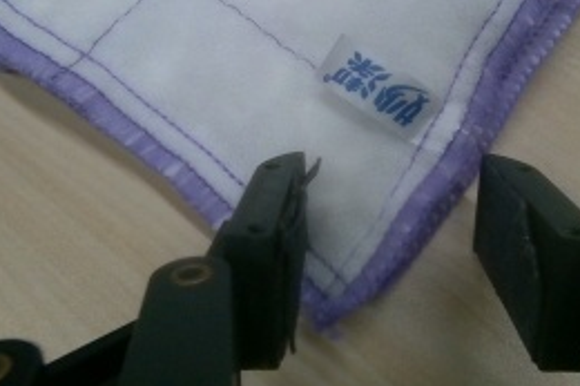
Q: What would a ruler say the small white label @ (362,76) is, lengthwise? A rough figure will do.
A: 0.03 metres.
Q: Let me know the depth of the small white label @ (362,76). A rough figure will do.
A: 0.12 metres.
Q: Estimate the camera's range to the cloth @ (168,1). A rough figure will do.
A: 0.13 metres.
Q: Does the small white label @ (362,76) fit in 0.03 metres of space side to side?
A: Yes.
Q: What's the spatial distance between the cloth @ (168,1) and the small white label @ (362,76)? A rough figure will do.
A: 0.06 metres.
